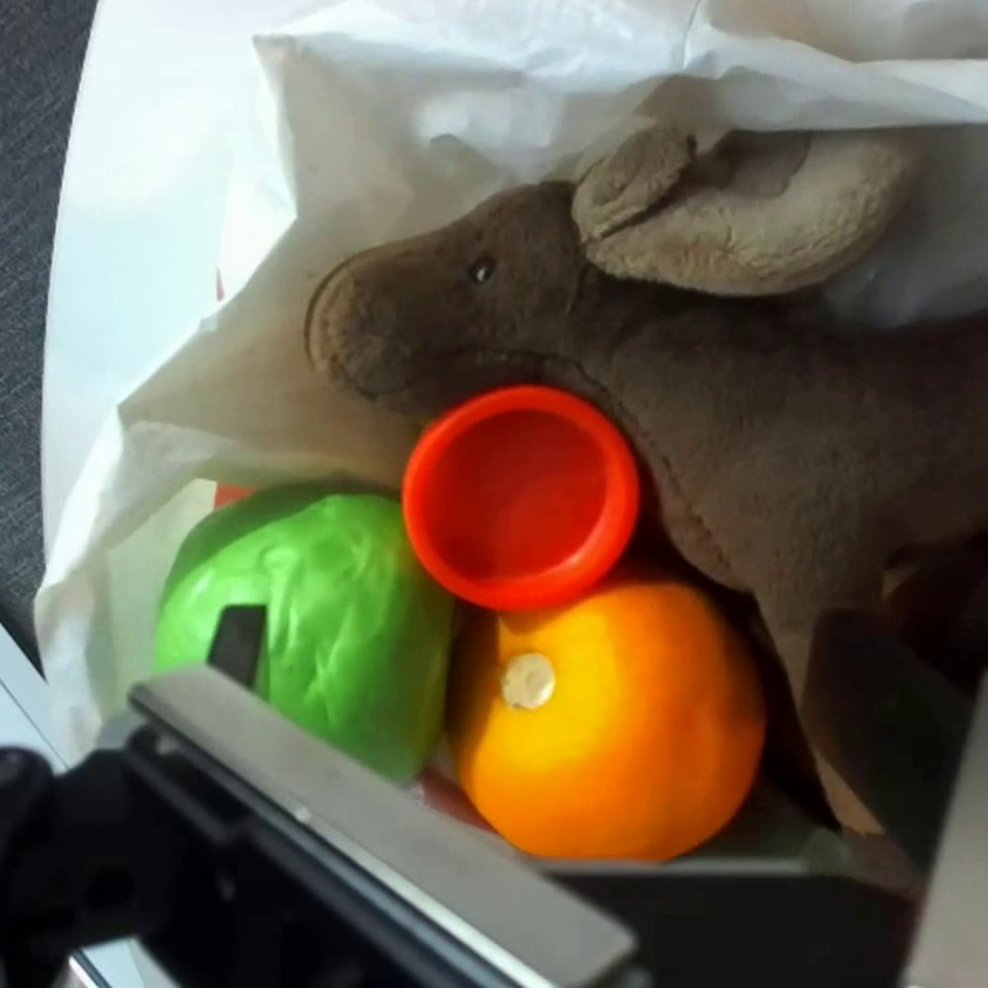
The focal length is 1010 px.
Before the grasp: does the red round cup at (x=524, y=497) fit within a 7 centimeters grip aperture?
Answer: yes
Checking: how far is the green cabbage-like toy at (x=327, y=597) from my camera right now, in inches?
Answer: 8.7 inches
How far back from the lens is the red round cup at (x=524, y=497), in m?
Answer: 0.222 meters
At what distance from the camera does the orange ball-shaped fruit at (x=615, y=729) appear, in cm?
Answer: 21.9 centimeters
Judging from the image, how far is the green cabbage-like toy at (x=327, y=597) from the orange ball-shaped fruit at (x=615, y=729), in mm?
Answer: 69 millimeters
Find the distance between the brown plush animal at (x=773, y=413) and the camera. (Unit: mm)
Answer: 202 millimeters
